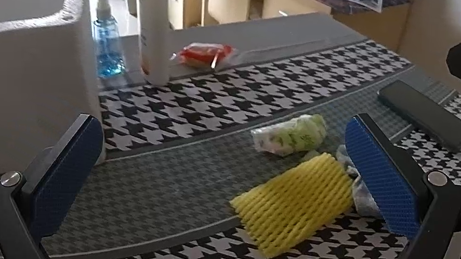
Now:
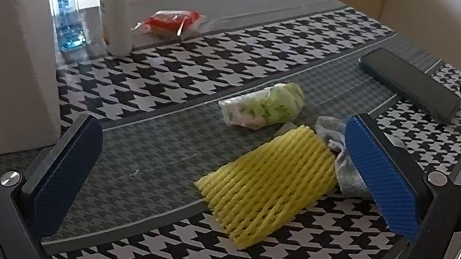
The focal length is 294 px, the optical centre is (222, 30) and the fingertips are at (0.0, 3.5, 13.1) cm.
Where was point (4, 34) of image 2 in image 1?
[60, 67]
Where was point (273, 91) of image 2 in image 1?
[299, 122]
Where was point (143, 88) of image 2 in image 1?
[181, 116]
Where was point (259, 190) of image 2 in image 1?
[286, 208]
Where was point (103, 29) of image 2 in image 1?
[142, 59]
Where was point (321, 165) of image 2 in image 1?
[340, 188]
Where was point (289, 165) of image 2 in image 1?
[312, 188]
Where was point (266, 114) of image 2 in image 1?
[293, 143]
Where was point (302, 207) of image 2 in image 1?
[322, 224]
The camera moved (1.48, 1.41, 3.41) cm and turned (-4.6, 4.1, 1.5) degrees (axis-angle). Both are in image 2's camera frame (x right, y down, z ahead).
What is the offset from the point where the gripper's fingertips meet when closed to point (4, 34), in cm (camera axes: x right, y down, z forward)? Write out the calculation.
Match in image 1: (60, 67)
Lens distortion: too large to triangulate
Estimated depth ≈ 16.3 cm
Right of the camera ≈ -15.2 cm
Down from the camera ≈ 0.3 cm
Offset = (right, down, depth) − fingertips = (-15.2, 0.3, 16.3) − (0.0, 3.5, 13.1) = (-15.2, -3.2, 3.2) cm
Would closing now pinch that exact spot? no
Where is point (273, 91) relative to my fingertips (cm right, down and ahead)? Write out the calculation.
Match in image 1: (299, 122)
Lens distortion: small
Without the rotation = (299, 122) rotated by (4.6, -4.1, -1.5) degrees = (278, 94)
Disparity in x = 278 − 273 = 5 px, too small to triangulate
Estimated depth ≈ 28.6 cm
Right of the camera ≈ 5.0 cm
Down from the camera ≈ 6.1 cm
Offset = (right, down, depth) − fingertips = (5.0, 6.1, 28.6) − (0.0, 3.5, 13.1) = (5.0, 2.6, 15.5) cm
Would closing now pinch that exact spot? no
